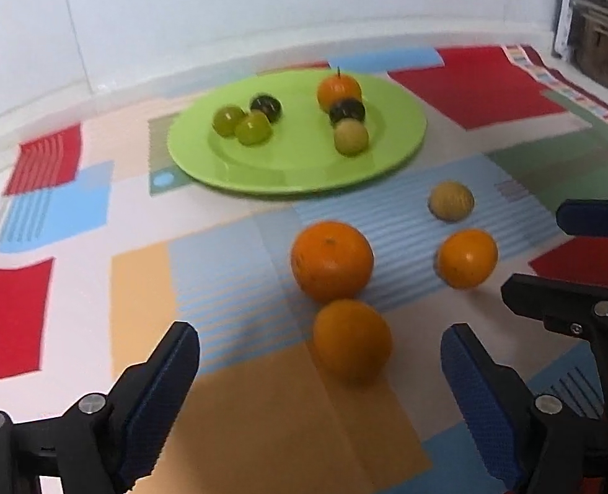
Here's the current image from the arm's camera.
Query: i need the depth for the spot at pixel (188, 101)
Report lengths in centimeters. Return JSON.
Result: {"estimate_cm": 37.4}
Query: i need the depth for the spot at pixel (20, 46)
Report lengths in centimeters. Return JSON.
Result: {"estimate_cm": 28.6}
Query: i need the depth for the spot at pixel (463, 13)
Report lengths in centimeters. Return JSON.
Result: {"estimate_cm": 43.6}
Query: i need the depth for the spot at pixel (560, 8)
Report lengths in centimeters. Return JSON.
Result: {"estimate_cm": 46.3}
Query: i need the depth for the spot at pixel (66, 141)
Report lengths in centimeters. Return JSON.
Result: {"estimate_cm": 34.5}
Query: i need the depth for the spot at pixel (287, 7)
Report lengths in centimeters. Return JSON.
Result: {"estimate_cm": 37.2}
